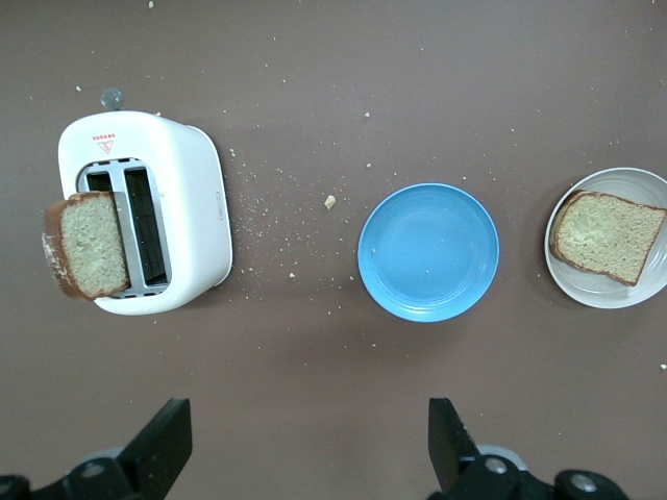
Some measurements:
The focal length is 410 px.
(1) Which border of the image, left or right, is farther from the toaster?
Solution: right
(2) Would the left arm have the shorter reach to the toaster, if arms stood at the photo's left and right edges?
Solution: yes
